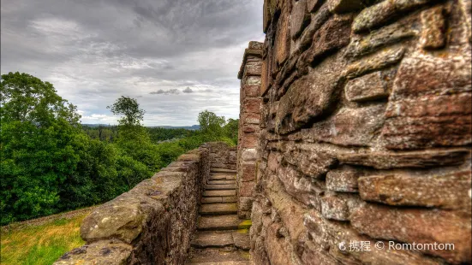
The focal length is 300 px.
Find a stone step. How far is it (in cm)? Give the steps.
Position in the image: (222, 239)
Endpoints: (192, 240), (249, 239)
Span in pixels = √((249 - 192)² + (240 - 239)²) = 57 px
Actual span ≈ 75.0 cm
Depth = focal length · actual span / span in pixels = 300 · 75.0 / 57 = 394.7 cm
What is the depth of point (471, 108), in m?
2.072
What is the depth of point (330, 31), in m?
2.269
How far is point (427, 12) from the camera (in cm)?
211.1
